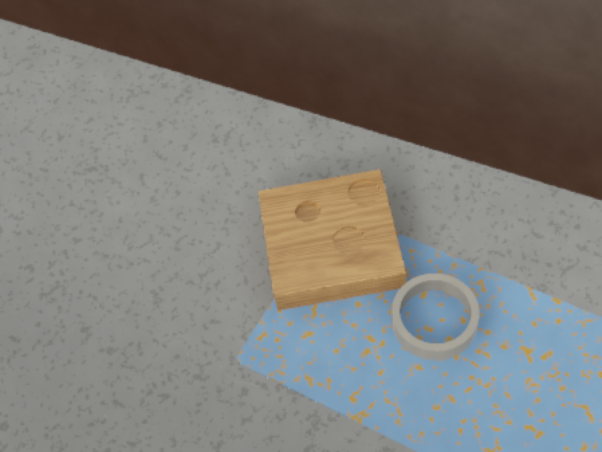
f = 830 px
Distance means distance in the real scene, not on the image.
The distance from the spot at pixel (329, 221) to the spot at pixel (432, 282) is 0.136 m.
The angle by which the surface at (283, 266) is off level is 0 deg.
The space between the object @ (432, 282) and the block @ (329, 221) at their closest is 0.005 m.
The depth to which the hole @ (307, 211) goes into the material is 0.007 m.
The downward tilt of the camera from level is 57 deg.
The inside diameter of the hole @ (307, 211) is 0.029 m.
